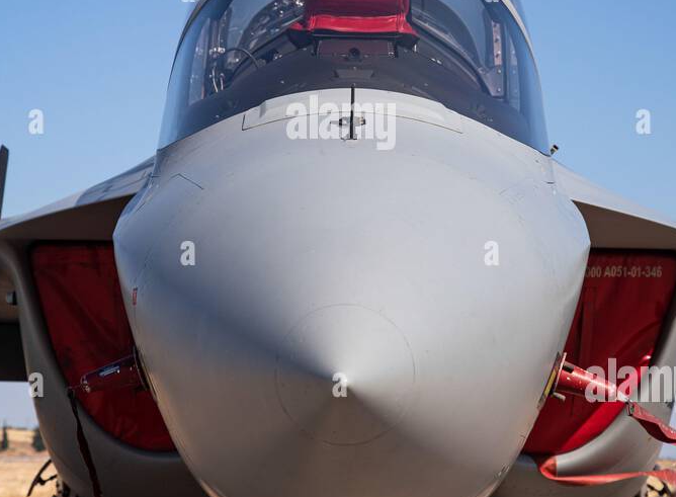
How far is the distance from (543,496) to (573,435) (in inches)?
15.0

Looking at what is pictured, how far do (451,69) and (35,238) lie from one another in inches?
81.8

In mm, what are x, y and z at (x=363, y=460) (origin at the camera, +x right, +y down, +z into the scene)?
(60, 489, 2433)

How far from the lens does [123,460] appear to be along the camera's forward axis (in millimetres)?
4575

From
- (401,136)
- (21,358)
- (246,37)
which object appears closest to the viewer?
(401,136)

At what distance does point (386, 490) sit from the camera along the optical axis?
2538 mm

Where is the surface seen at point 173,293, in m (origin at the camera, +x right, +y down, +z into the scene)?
(-0.43, 0.11, 2.71)

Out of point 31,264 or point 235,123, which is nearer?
point 235,123

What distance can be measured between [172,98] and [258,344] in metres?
2.34

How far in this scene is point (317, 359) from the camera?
90.0 inches

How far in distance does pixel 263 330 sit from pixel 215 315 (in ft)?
0.61

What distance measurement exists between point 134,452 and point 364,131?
2.16m

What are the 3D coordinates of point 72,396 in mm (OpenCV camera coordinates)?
(-1100, 608, 4320)

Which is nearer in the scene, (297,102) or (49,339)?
(297,102)

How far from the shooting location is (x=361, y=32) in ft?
13.5

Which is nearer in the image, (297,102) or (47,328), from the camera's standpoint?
(297,102)

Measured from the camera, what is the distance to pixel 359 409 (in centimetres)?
230

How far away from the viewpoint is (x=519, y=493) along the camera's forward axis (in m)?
4.82

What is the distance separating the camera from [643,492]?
741 centimetres

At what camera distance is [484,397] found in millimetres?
2556

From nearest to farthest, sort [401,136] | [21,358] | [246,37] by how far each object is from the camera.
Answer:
[401,136], [246,37], [21,358]

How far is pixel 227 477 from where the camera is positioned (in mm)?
2678

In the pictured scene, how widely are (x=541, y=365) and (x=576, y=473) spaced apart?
2001 mm
